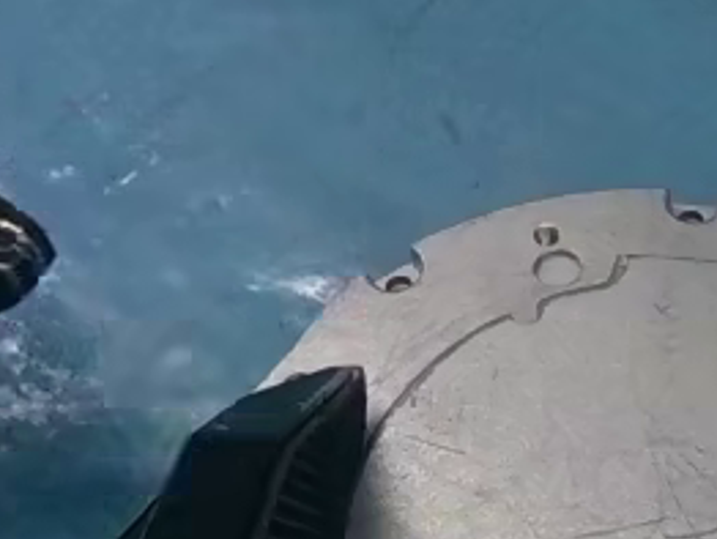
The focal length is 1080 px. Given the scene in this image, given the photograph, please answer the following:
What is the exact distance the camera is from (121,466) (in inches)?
6.56

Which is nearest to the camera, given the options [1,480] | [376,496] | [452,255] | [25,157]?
[376,496]

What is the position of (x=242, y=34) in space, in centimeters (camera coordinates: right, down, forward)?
(-2.2, -4.7, 22.0)

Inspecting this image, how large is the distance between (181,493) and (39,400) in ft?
0.348

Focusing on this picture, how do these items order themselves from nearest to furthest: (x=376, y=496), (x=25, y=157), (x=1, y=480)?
(x=376, y=496)
(x=1, y=480)
(x=25, y=157)

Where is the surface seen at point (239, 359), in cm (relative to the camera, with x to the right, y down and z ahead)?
(-1.8, 1.4, 17.1)

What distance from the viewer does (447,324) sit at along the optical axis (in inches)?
4.41

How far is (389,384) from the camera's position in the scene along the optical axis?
10.7 cm

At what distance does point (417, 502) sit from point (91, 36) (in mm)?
168

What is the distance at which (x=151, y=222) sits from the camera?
196 millimetres

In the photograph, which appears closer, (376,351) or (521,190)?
(376,351)

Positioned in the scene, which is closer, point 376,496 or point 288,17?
point 376,496

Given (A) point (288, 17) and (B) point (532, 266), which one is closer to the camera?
(B) point (532, 266)

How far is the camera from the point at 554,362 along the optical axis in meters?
0.102

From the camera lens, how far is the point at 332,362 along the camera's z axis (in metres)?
0.113

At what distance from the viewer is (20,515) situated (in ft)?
0.548

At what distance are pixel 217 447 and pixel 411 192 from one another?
3.93 inches

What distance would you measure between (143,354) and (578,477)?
3.97 inches

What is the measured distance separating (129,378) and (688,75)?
0.339ft

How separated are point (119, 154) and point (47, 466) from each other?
0.210 ft

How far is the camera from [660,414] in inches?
3.75

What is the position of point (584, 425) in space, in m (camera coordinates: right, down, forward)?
(0.021, 0.014, 0.096)

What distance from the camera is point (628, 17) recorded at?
189 mm
